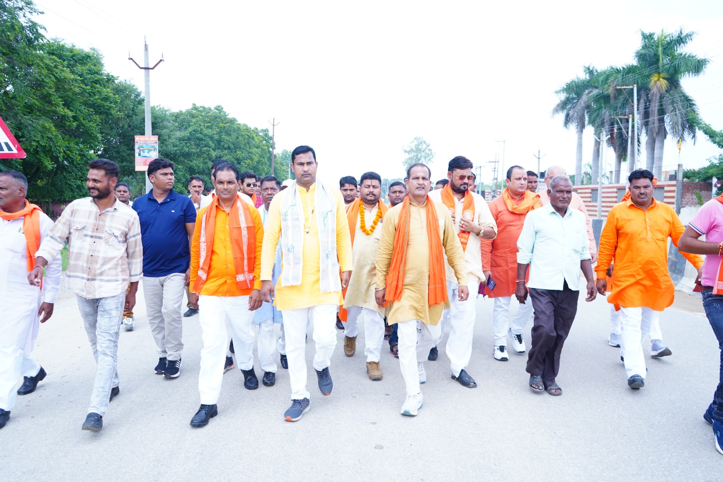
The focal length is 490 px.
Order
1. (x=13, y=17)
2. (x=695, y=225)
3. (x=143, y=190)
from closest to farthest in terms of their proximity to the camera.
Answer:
(x=695, y=225), (x=13, y=17), (x=143, y=190)

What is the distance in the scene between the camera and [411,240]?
4.34 metres

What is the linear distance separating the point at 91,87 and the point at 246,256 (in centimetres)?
2734

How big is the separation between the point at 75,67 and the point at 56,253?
1078 inches

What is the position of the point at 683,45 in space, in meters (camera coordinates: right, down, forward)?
(25.09, -15.23, 37.88)

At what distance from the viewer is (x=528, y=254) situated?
4.87 metres

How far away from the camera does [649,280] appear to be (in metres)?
4.82

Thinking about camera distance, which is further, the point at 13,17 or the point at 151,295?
the point at 13,17

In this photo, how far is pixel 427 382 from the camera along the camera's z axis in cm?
489

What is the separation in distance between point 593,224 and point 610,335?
11.4 m

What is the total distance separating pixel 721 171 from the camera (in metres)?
35.0

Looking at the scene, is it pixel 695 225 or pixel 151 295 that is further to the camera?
pixel 151 295

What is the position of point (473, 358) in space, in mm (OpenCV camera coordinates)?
(1301, 1364, 5656)

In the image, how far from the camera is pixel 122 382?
190 inches

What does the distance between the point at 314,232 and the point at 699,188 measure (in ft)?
137

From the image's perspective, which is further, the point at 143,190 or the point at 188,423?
the point at 143,190

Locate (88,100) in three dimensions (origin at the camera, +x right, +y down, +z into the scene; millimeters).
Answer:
(-14540, -7469, 25875)

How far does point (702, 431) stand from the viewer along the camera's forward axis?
373 centimetres

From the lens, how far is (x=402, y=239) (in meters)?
4.29

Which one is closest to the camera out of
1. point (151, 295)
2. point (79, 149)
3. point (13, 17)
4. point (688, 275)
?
point (151, 295)

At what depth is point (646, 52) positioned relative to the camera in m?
38.7

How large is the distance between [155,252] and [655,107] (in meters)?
43.0

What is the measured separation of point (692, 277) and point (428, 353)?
7.76 meters
